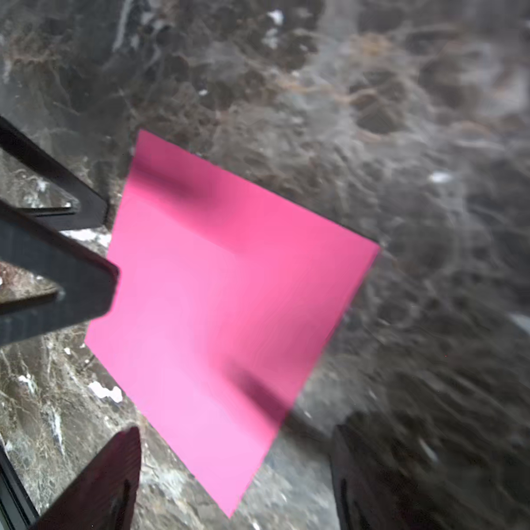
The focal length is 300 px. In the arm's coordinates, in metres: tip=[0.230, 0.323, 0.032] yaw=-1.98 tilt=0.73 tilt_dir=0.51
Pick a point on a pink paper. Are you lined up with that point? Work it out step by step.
Pink paper: pixel (243, 273)
Where the gripper would land, going straight down: (267, 413)
Offset right in the picture: about -0.010 m
Offset up in the picture: about 0.050 m
Picture right, in the arm's axes = (cos(yaw), sin(yaw)) = (cos(-1.98), sin(-1.98)) = (-0.398, -0.917)
Picture up, in the arm's axes = (-sin(yaw), cos(yaw)) = (0.917, -0.398)
Move = offset right * picture right + offset up * picture up = -0.010 * (-0.398, -0.917) + 0.050 * (0.917, -0.398) = (0.050, -0.011) m
New position = tip + move = (0.230, 0.323) + (0.050, -0.011) = (0.280, 0.312) m
Distance to move = sqrt(0.050^2 + (-0.011)^2) = 0.051 m
Lined up (within 0.02 m)? 0.051 >= 0.02, so no
